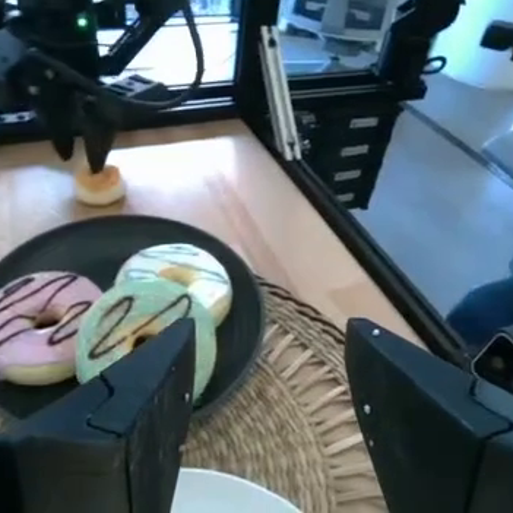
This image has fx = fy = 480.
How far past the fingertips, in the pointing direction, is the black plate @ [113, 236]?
The black plate @ [113, 236]: 27.1 cm.

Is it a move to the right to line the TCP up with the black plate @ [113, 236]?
Nope.

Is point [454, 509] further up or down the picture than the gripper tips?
Point [454, 509] is further down in the picture.

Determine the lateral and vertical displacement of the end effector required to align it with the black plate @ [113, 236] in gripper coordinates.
It's 10.8 cm left and 6.2 cm down.

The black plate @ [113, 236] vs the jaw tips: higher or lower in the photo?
In the photo, the black plate @ [113, 236] appears higher than the jaw tips.

